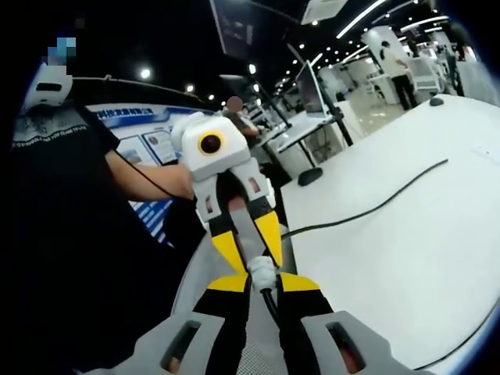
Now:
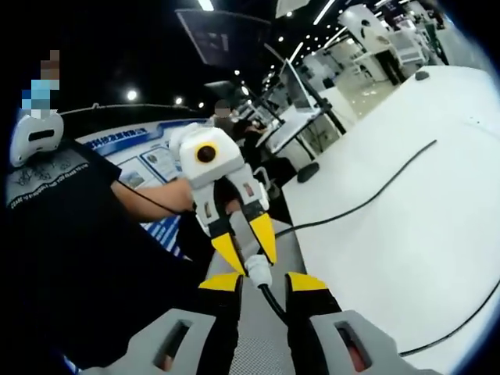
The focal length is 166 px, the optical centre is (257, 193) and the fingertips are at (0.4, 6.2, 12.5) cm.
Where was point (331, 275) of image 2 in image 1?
[325, 282]
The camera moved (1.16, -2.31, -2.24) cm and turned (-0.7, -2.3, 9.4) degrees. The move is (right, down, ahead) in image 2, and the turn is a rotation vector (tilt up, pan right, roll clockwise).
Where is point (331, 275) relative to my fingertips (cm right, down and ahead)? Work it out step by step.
Match in image 1: (325, 282)
Lens distortion: large, but it has little effect on this depth
With the camera's turn undone = (325, 282) rotated by (0.7, 2.3, -9.4) degrees = (346, 268)
Parallax in x = 346 - 331 = 15 px
Pixels from centre = 346 - 257 = 89 px
Depth = (focal length * move right - pixels from centre * move ahead) / parallax = (166 * 1.16 - 89 * (-2.24)) / 15 = (192.56 - (-199.36)) / 15 = 391.92 / 15 = 26.1 cm
Right of the camera: about 13.9 cm
Down from the camera: about 15.3 cm
Offset = (right, down, depth) - fingertips = (13.9, 15.3, 26.1) - (0.4, 6.2, 12.5) = (13.5, 9.1, 13.6) cm
Is that point where the fingertips would close? no
